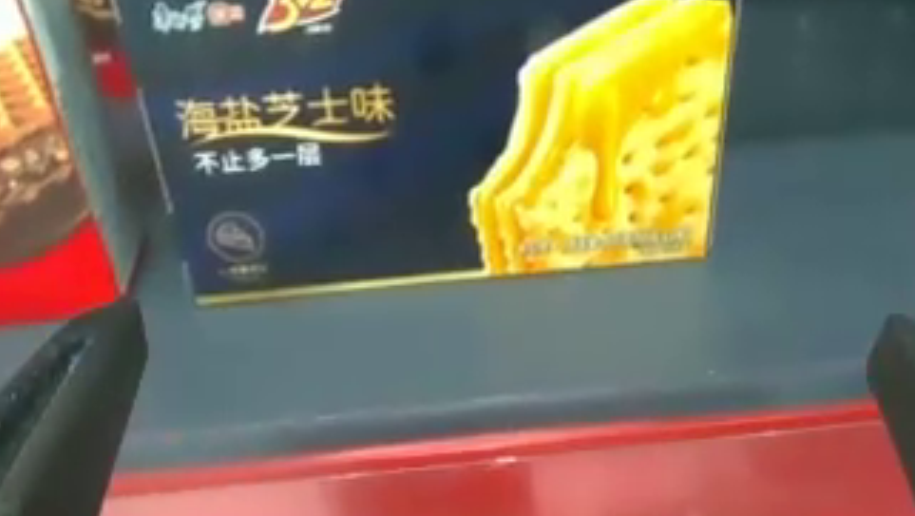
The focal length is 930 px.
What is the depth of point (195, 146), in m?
0.259
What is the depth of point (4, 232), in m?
0.255
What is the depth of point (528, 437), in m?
0.240
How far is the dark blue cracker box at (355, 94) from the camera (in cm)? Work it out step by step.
Actual span ~ 16.0 cm
Endpoints: (146, 113), (731, 62)
Span in pixels = sqrt((731 - 146)**2 + (113 - 62)**2) = 587 px
Depth = focal length * actual span / span in pixels = 930 * 16.0 / 587 = 25.3 cm
